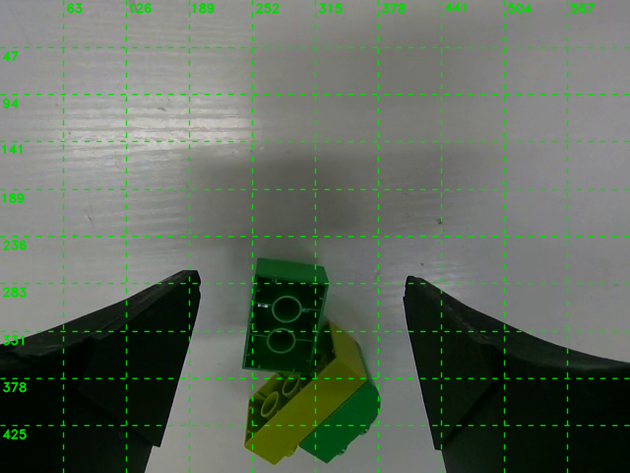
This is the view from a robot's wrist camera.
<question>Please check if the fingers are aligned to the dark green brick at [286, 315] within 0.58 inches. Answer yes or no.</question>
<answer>No</answer>
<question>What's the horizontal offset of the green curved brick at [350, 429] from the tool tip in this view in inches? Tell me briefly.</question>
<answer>0.9 inches to the right or so.</answer>
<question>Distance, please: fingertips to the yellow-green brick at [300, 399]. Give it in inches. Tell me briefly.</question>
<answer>2.3 inches in a straight line.</answer>
